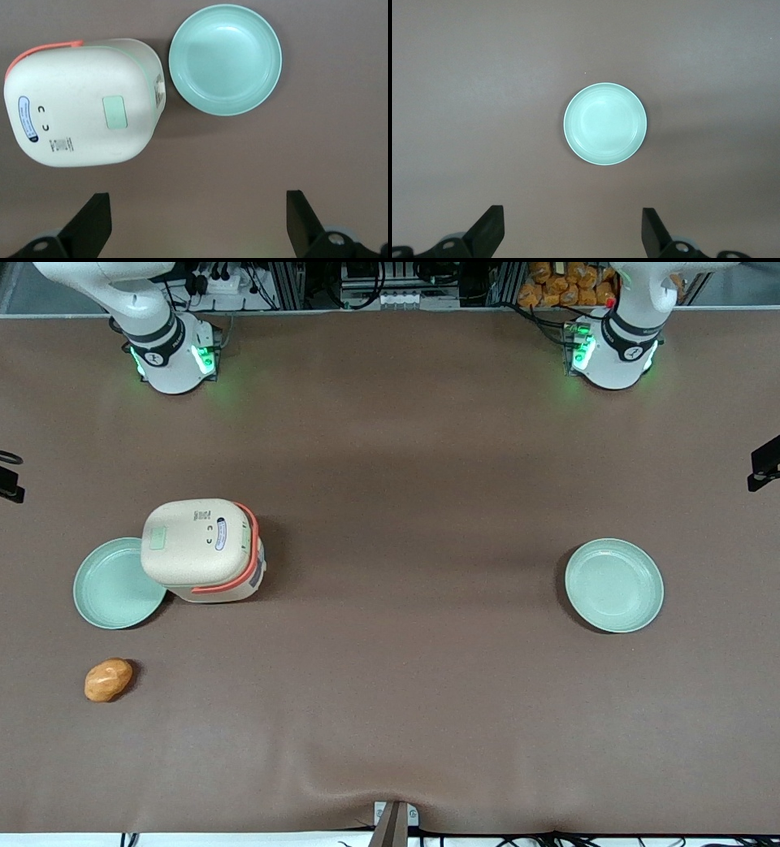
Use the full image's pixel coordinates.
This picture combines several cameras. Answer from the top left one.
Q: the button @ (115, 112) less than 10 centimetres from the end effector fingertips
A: no
